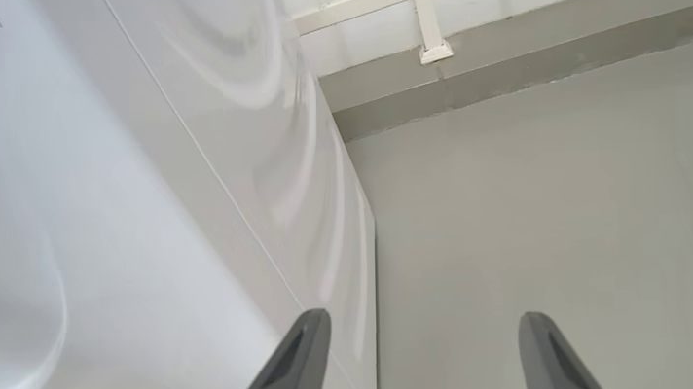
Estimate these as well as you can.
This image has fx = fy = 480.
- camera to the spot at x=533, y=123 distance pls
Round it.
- 82 cm
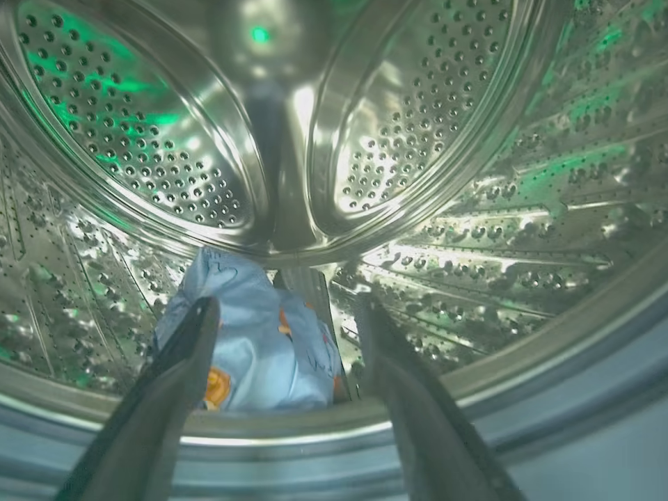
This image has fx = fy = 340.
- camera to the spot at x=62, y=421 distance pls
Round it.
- 13 cm
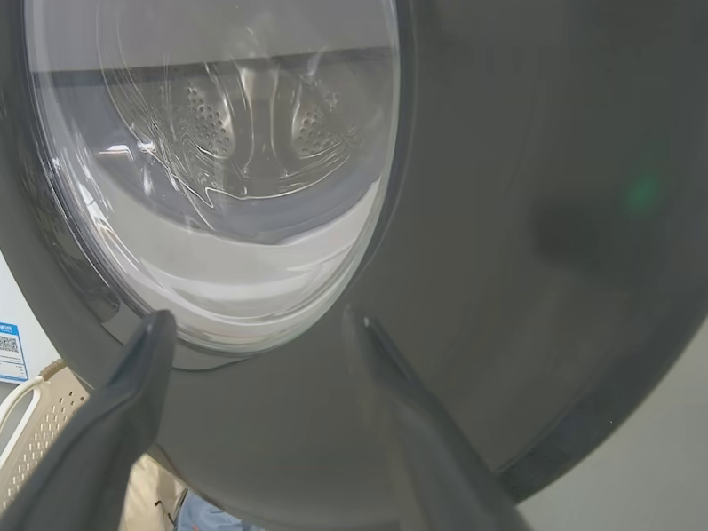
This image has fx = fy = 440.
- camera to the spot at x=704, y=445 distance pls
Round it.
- 88 cm
